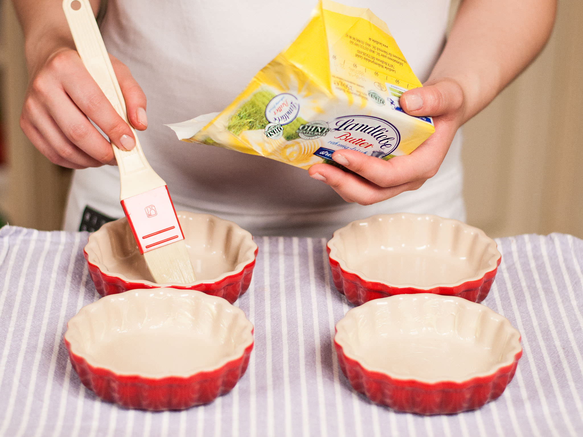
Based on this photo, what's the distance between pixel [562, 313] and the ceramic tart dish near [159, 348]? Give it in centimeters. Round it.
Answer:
30 cm
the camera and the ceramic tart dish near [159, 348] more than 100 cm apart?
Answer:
nope
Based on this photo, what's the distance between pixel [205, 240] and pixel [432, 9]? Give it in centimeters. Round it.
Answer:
28 cm
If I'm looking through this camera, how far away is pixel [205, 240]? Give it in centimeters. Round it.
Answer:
80 cm
